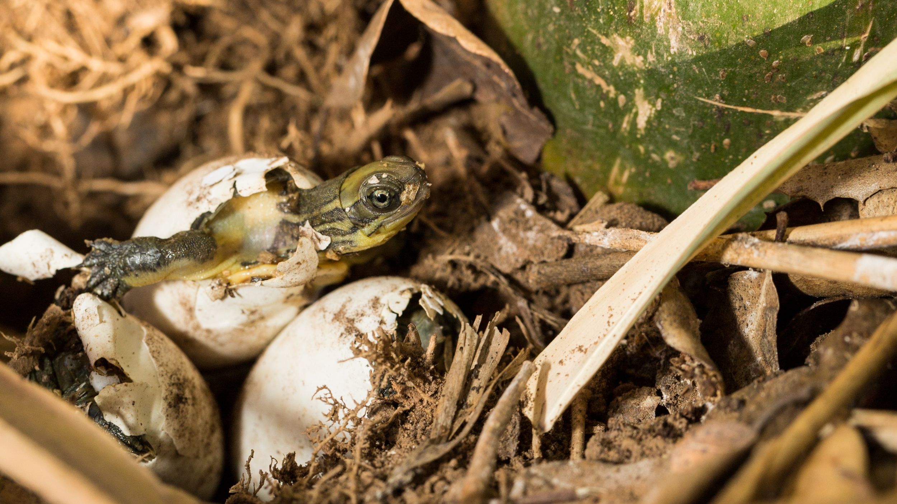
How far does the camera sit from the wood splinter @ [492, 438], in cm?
6.8cm
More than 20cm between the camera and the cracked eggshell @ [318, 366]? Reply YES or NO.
NO
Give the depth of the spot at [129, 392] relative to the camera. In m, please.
0.083m
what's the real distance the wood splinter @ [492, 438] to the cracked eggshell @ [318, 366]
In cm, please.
2.7cm
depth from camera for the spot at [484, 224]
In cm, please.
10.5cm
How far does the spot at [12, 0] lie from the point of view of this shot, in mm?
127mm
